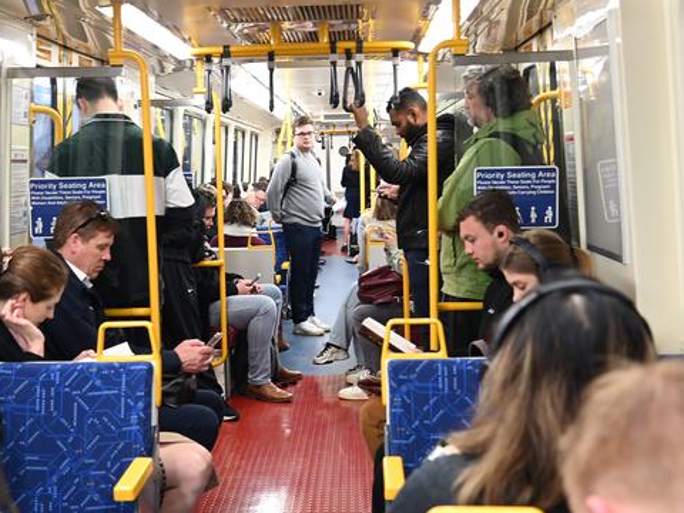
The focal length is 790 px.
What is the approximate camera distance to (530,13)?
3603 millimetres

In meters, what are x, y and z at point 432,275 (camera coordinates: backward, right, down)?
(-3.08, 0.35, 0.07)

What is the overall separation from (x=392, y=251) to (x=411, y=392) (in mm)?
2903

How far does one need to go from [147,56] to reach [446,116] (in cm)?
166

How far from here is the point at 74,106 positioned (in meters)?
4.03

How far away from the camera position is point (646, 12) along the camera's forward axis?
8.51ft

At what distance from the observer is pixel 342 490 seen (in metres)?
3.58

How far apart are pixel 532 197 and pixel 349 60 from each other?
45.9 inches

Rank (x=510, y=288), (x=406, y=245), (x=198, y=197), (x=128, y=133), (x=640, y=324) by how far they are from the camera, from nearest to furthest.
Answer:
1. (x=640, y=324)
2. (x=510, y=288)
3. (x=128, y=133)
4. (x=406, y=245)
5. (x=198, y=197)

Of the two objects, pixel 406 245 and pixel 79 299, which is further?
pixel 406 245

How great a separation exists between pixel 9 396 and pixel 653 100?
218 cm

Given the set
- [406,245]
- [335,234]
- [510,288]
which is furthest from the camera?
[335,234]

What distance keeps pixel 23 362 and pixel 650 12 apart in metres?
2.25

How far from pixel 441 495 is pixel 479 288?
2136mm

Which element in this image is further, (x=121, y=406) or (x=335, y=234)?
(x=335, y=234)

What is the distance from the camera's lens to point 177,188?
3.76 metres

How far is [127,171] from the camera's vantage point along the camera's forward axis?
3.47 metres

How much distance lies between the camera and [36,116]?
12.5 ft

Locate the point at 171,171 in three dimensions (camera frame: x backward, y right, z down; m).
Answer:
(-3.70, -0.80, -0.40)

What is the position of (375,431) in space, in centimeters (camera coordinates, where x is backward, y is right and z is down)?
(-303, 13, 67)

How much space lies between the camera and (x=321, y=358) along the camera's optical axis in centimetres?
596

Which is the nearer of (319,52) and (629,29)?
(629,29)

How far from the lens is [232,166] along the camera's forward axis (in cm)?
1444
